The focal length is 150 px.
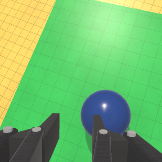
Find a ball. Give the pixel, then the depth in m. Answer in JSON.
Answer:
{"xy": [108, 110], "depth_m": 0.144}

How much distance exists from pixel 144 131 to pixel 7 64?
224mm

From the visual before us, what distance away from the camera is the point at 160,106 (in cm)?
18.6

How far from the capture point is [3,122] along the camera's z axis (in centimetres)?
22.6

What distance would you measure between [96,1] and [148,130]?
0.681 ft

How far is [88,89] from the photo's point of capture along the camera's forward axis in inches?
8.29

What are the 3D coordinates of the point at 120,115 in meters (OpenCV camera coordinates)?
(0.039, 0.034, 0.145)

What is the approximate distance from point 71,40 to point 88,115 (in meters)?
0.129

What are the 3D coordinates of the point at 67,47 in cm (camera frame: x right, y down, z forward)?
(-1.9, -5.1, 23.2)

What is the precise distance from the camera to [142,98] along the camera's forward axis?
193 millimetres

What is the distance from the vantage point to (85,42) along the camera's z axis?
8.97 inches

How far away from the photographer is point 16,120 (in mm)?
223

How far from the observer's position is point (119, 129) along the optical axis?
146 millimetres

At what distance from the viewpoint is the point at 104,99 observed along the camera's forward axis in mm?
151
